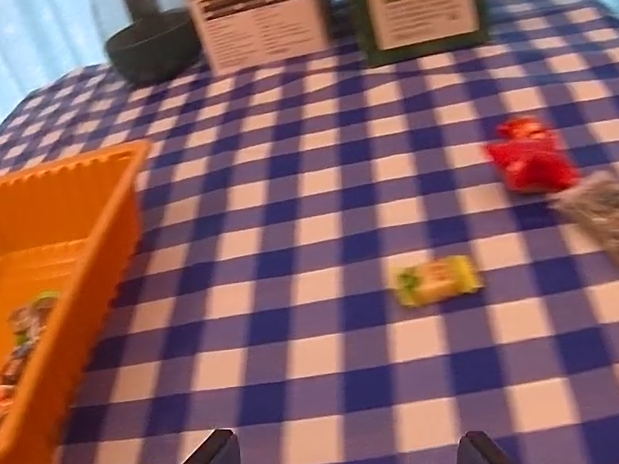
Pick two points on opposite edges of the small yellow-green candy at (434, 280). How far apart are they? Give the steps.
True span ≈ 4.8 cm
Opposite edges: (395, 292), (477, 269)
Apparent span = √((477 - 395)² + (292 - 269)²) = 85 px
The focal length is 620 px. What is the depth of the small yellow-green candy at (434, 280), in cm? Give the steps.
Distance = focal length × true span / apparent span = 620 × 4.8 / 85 = 35.0 cm
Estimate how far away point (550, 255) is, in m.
0.346
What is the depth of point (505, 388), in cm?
29.1
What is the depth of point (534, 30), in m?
0.557
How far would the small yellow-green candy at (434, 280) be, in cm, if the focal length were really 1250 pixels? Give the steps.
Distance = focal length × true span / apparent span = 1250 × 4.8 / 85 = 70.6 cm
